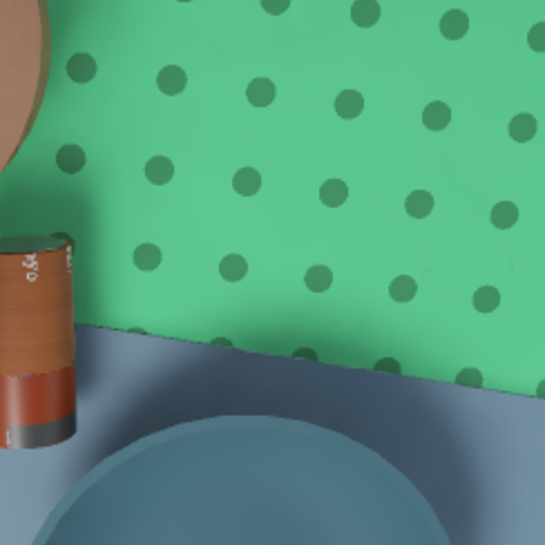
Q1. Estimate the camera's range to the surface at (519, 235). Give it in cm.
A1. The camera is separated from the surface at (519, 235) by 28 centimetres.

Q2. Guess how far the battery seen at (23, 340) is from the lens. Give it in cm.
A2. The battery seen at (23, 340) is at a depth of 24 centimetres.

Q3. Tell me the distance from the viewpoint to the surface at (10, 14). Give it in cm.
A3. The estimated depth of the surface at (10, 14) from the camera is 20 centimetres.

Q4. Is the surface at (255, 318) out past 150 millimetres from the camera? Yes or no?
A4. yes

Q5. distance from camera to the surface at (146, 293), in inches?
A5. The camera is separated from the surface at (146, 293) by 11 inches.

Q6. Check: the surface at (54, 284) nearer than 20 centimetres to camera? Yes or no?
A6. no

